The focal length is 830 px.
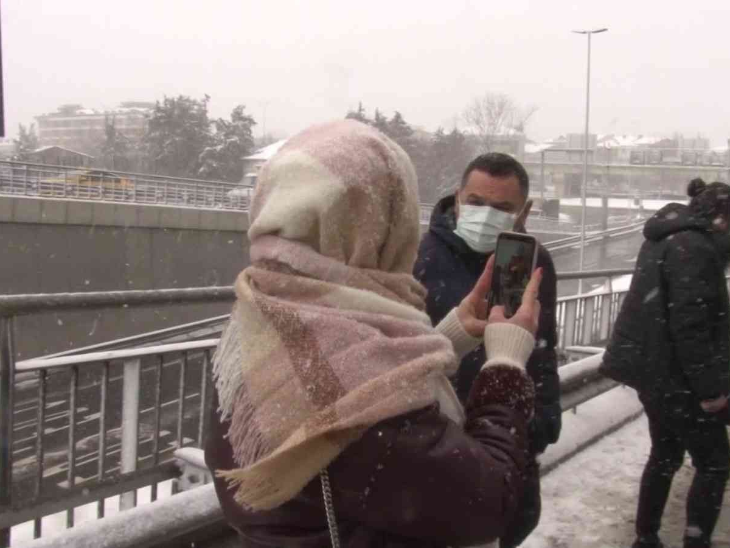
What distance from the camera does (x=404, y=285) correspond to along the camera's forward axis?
170cm

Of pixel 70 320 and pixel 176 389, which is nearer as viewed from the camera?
pixel 176 389

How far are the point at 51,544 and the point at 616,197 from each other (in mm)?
40520

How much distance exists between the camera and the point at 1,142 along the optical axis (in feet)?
123

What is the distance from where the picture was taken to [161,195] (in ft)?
101

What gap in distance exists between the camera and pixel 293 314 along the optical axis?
1568 mm

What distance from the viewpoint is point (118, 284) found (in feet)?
94.9

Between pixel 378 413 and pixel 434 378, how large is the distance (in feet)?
0.68

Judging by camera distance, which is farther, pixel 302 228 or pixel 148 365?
pixel 148 365

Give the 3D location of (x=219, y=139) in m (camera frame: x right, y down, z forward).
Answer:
(-7.97, -7.42, 45.91)

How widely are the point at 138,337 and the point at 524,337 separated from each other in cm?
641

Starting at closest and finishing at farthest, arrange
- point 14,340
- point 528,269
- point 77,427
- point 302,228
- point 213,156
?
1. point 302,228
2. point 528,269
3. point 14,340
4. point 77,427
5. point 213,156

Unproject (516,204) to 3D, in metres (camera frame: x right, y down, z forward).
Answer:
(0.57, -0.26, 3.09)

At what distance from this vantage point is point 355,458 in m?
1.51

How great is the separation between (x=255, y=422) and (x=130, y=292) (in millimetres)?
2533

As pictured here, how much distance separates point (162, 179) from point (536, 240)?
30.0m

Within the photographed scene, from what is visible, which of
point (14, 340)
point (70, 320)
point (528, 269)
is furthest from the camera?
point (70, 320)

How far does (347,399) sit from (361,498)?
190 millimetres

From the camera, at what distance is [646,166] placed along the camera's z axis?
31522 millimetres

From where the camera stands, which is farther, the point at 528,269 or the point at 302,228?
the point at 528,269

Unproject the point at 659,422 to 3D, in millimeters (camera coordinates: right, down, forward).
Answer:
(1495, 754, 4144)

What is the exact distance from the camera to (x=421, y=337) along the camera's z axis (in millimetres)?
1632

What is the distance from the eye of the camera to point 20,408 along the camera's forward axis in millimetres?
4124
